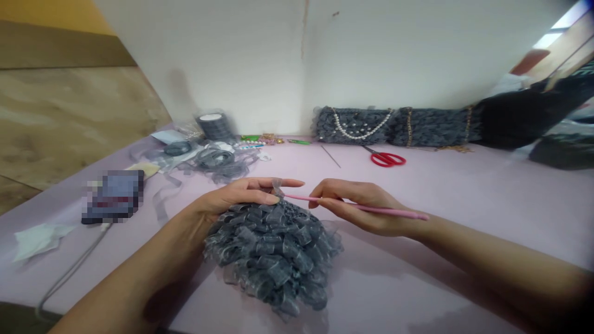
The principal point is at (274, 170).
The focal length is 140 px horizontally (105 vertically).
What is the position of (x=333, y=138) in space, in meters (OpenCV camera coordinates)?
(0.198, -0.141, 0.486)

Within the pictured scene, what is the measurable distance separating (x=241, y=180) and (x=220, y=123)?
0.368 meters

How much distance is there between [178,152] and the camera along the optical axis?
0.473m

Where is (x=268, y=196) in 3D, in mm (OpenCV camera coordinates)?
(-8, 44, 183)

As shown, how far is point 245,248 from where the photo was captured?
13.8 centimetres

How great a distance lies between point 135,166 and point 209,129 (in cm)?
25.5

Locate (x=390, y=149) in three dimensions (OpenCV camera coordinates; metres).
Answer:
(0.368, -0.085, 0.458)

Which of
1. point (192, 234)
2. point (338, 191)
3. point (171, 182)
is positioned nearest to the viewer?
point (338, 191)

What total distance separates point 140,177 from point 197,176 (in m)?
0.154

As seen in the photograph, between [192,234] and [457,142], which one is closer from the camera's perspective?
[192,234]

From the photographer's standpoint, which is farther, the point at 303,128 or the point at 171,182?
the point at 303,128

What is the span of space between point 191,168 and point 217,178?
0.122m

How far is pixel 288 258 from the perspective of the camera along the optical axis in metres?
0.134

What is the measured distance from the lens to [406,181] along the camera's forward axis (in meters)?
0.331

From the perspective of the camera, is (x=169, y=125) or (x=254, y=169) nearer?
(x=254, y=169)

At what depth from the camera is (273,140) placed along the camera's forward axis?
51.6 centimetres

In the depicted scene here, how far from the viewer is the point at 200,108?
48.3 cm

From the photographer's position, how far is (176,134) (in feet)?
1.780

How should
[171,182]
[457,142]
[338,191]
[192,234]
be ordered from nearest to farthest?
[338,191], [192,234], [171,182], [457,142]

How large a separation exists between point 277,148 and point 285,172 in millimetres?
152

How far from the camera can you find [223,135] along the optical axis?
0.503 m

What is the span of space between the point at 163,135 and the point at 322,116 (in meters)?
0.553

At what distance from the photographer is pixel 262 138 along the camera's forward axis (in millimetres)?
525
